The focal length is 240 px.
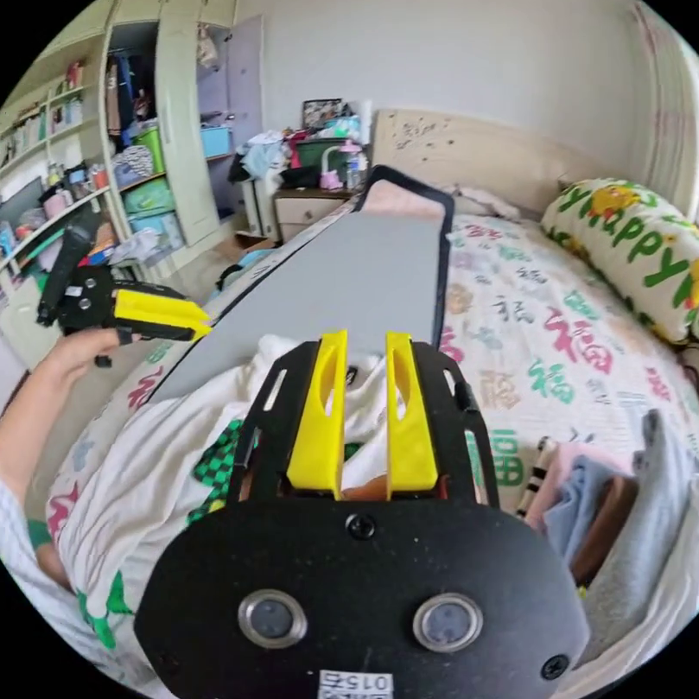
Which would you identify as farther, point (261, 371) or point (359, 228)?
point (359, 228)

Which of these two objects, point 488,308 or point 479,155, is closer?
point 488,308

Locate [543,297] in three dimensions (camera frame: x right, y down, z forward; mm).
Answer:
(476, -124, 473)

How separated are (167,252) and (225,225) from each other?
62.4cm

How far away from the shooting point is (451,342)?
393 mm

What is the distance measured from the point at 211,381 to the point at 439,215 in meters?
0.992

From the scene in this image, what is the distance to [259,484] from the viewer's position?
0.197ft

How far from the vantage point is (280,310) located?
1.543 ft

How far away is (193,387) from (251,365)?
0.103 m

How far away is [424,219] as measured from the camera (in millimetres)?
831

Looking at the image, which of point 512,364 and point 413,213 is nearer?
point 512,364

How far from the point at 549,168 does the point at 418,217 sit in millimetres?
1228

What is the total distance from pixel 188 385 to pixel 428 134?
1.906m

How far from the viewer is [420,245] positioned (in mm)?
657

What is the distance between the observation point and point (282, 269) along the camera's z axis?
60.0 cm

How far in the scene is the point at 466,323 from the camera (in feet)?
1.404

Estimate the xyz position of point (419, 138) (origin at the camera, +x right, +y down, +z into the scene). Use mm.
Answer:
(458, -1443, 1241)

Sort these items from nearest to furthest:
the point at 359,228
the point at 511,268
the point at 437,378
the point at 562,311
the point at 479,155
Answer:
the point at 437,378 → the point at 562,311 → the point at 511,268 → the point at 359,228 → the point at 479,155

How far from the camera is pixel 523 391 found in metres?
0.318

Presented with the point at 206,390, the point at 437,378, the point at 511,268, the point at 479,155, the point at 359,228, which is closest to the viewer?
the point at 437,378

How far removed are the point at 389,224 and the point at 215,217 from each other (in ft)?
6.302

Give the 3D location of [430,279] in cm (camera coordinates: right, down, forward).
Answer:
(18.7, -16.2, 52.8)

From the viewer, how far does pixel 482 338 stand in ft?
1.323
